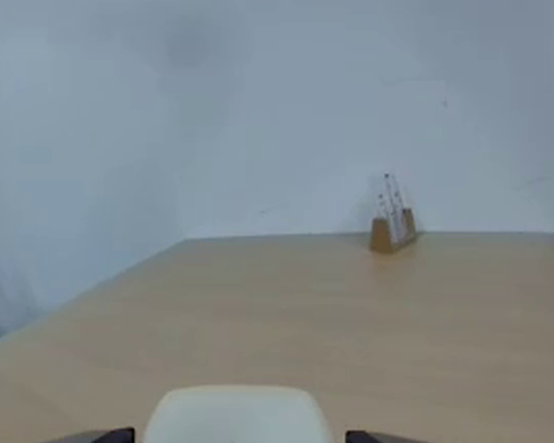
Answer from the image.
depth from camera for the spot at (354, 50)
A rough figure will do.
The spot at (354, 50) sits about 22 in away.
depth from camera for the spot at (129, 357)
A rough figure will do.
The spot at (129, 357) sits about 12 in away.
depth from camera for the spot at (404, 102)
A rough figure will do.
The spot at (404, 102) sits about 22 in away.
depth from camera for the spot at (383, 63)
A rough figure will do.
The spot at (383, 63) sits about 22 in away.
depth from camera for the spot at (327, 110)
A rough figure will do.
The spot at (327, 110) sits about 24 in away.
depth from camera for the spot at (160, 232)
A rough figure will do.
The spot at (160, 232) sits about 33 in away.
